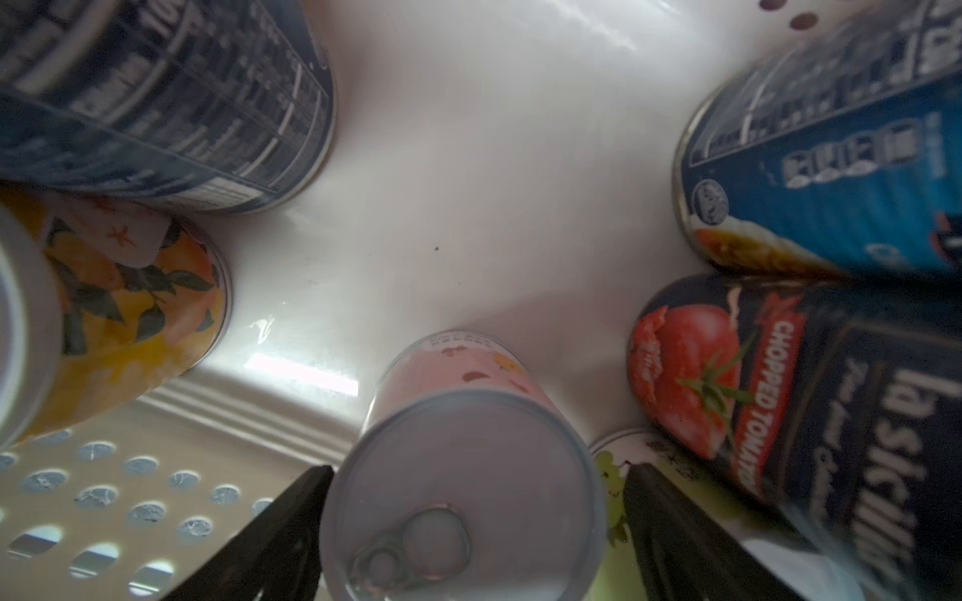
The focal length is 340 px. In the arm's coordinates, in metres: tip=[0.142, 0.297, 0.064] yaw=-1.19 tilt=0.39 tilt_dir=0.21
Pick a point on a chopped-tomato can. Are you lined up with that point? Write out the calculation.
Chopped-tomato can: pixel (754, 395)
Going straight down, the gripper lands at: (468, 406)
Error right in the image ≈ 0.078 m
Error up in the image ≈ 0.025 m
Image right, in the arm's axes = (cos(yaw), sin(yaw)) = (cos(-1.19), sin(-1.19)) = (0.372, -0.928)
Image up, in the arm's axes = (-sin(yaw), cos(yaw)) = (0.928, 0.372)
Move = error right × image right + error up × image up = 0.078 × (0.372, -0.928) + 0.025 × (0.928, 0.372) = (0.052, -0.063) m
Target = tip + move = (0.142, 0.297) + (0.052, -0.063) = (0.194, 0.234) m
Length of the move = √(0.052² + (-0.063)²) = 0.082 m
Lined up (within 0.02 m)? 0.082 ≥ 0.02, so no
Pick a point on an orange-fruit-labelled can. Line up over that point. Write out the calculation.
Orange-fruit-labelled can: pixel (131, 323)
Going straight down, the gripper lands at: (468, 406)
Error right in the image ≈ -0.096 m
Error up in the image ≈ 0.043 m
Image right, in the arm's axes = (cos(yaw), sin(yaw)) = (cos(-1.19), sin(-1.19)) = (0.372, -0.928)
Image up, in the arm's axes = (-sin(yaw), cos(yaw)) = (0.928, 0.372)
Move = error right × image right + error up × image up = -0.096 × (0.372, -0.928) + 0.043 × (0.928, 0.372) = (0.004, 0.105) m
Target = tip + move = (0.142, 0.297) + (0.004, 0.105) = (0.146, 0.402) m
Length of the move = √(0.004² + 0.105²) = 0.105 m
Already lined up (within 0.02 m)? 0.105 ≥ 0.02, so no
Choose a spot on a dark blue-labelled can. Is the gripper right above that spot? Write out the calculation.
Dark blue-labelled can: pixel (156, 94)
Going straight down, the gripper lands at: (468, 406)
Error right in the image ≈ -0.062 m
Error up in the image ≈ 0.086 m
Image right, in the arm's axes = (cos(yaw), sin(yaw)) = (cos(-1.19), sin(-1.19)) = (0.372, -0.928)
Image up, in the arm's axes = (-sin(yaw), cos(yaw)) = (0.928, 0.372)
Move = error right × image right + error up × image up = -0.062 × (0.372, -0.928) + 0.086 × (0.928, 0.372) = (0.057, 0.090) m
Target = tip + move = (0.142, 0.297) + (0.057, 0.090) = (0.199, 0.387) m
Length of the move = √(0.057² + 0.090²) = 0.107 m
Lined up (within 0.02 m)? 0.107 ≥ 0.02, so no
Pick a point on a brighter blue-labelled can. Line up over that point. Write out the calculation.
Brighter blue-labelled can: pixel (832, 171)
Going straight down, the gripper lands at: (468, 406)
Error right in the image ≈ 0.095 m
Error up in the image ≈ 0.083 m
Image right, in the arm's axes = (cos(yaw), sin(yaw)) = (cos(-1.19), sin(-1.19)) = (0.372, -0.928)
Image up, in the arm's axes = (-sin(yaw), cos(yaw)) = (0.928, 0.372)
Move = error right × image right + error up × image up = 0.095 × (0.372, -0.928) + 0.083 × (0.928, 0.372) = (0.112, -0.057) m
Target = tip + move = (0.142, 0.297) + (0.112, -0.057) = (0.254, 0.240) m
Length of the move = √(0.112² + (-0.057)²) = 0.126 m
Already lined up (within 0.02 m)? 0.126 ≥ 0.02, so no
